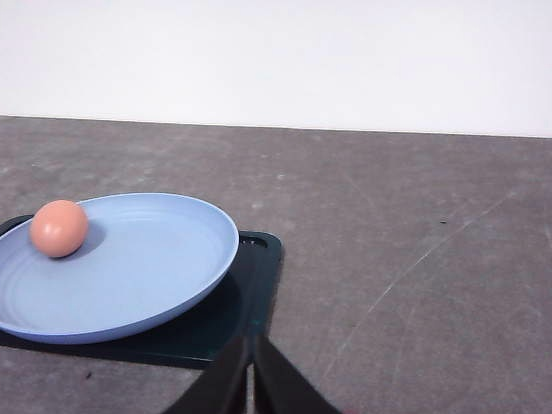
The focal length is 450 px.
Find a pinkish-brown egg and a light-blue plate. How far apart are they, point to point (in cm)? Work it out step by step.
Pinkish-brown egg: pixel (61, 224), depth: about 36.7 cm
Light-blue plate: pixel (156, 250), depth: about 38.9 cm
Difference across the image: about 7.5 cm
Depth difference = 38.9 - 36.7 = 2.2 cm
Total distance = sqrt(difference across the image^2 + depth difference^2) = sqrt(7.5^2 + 2.2^2) = 7.8 cm
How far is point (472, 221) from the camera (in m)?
0.449
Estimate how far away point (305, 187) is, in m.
0.525
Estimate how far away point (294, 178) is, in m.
0.546
